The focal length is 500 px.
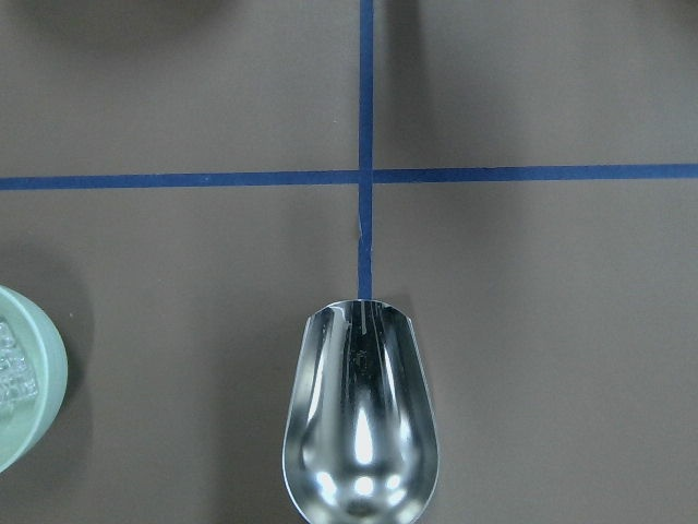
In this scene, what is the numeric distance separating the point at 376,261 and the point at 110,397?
221mm

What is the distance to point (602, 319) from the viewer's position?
34.9 cm

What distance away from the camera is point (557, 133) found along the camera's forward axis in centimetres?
36.0

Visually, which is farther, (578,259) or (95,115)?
(95,115)

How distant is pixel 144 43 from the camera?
0.39 meters

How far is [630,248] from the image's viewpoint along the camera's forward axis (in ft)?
1.15

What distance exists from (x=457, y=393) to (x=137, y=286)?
0.25 meters

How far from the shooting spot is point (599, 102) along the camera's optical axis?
1.181 feet

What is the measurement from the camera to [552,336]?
0.35 metres

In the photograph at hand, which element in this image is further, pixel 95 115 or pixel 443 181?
pixel 95 115

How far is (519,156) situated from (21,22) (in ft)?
1.32

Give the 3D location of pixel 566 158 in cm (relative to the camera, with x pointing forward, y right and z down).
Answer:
(35.9, 15.4, -7.2)

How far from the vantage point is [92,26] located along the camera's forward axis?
0.40m

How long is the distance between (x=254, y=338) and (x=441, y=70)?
0.24m

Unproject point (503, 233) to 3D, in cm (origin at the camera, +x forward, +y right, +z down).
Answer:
(35.8, 10.9, -1.9)

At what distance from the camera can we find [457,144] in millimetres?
366

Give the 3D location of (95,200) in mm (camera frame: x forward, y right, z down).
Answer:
(384, -194, -46)

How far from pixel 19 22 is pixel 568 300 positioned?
47.4 centimetres

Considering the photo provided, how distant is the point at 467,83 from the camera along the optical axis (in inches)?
14.50

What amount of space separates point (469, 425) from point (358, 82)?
0.26 metres

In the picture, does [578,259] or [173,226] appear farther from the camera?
[173,226]
